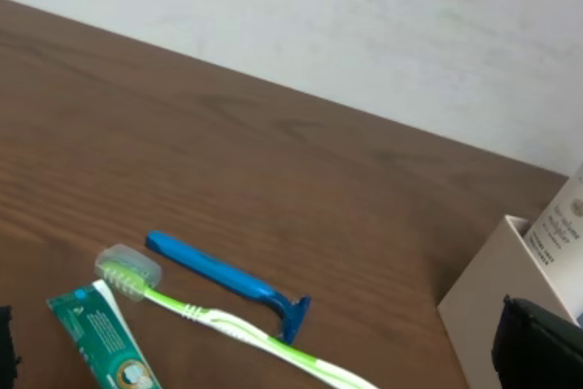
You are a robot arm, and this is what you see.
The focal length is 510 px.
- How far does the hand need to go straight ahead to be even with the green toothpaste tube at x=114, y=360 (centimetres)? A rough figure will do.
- 11 cm or so.
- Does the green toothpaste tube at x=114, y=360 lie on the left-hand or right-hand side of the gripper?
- I'm going with left.
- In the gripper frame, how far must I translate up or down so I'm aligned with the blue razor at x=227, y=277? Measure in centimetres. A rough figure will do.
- The up/down move of the end effector in its own frame that lines it up with the blue razor at x=227, y=277 is 14 cm down.
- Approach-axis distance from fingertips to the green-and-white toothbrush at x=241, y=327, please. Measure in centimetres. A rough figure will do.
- Roughly 15 cm ahead of the tips.
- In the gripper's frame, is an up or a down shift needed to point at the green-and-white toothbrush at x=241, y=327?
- The gripper should go down.
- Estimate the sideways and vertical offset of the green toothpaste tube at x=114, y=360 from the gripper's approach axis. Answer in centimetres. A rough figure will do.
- Move 6 cm to the left and 13 cm down.
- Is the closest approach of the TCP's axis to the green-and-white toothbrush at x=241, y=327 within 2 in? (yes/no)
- no
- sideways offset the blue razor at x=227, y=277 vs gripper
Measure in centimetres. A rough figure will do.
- Approximately 1 cm to the left.
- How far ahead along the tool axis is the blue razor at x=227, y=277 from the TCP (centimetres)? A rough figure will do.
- Approximately 18 cm.
